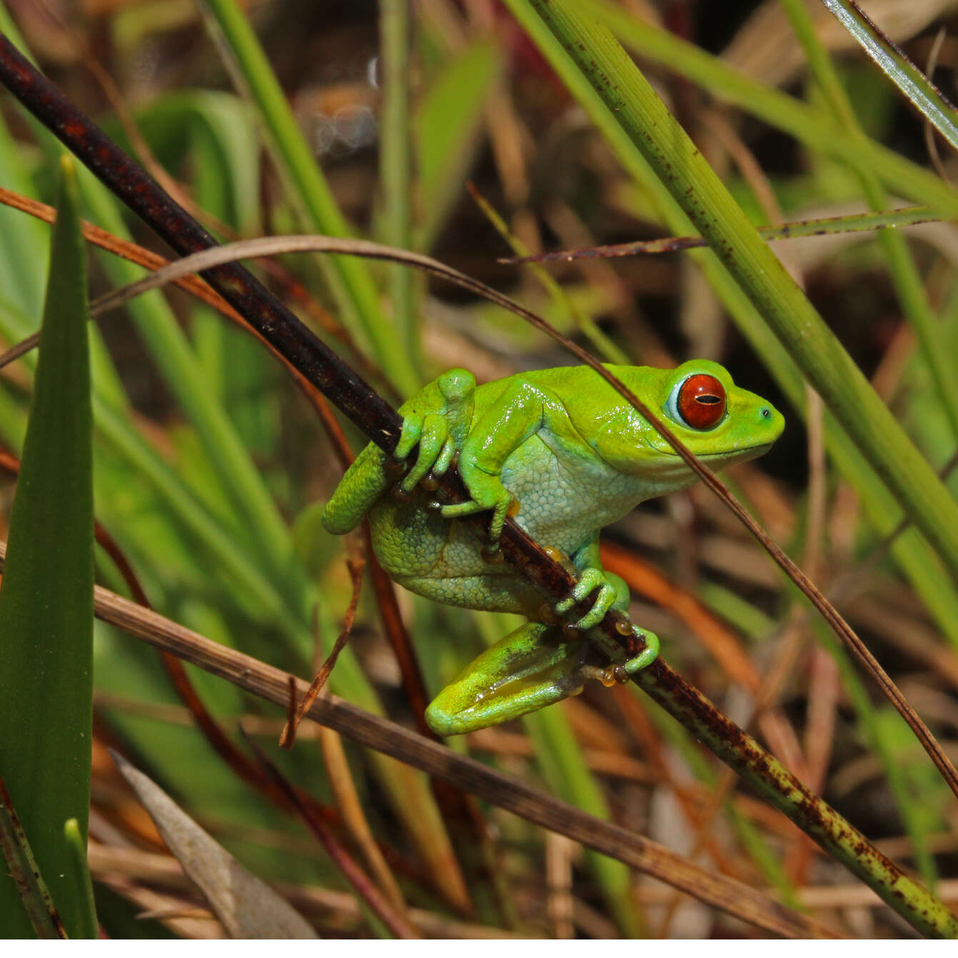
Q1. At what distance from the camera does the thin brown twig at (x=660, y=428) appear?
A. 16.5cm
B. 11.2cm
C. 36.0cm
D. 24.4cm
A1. A

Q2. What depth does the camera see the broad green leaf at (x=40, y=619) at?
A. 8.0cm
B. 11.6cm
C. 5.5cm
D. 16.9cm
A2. D

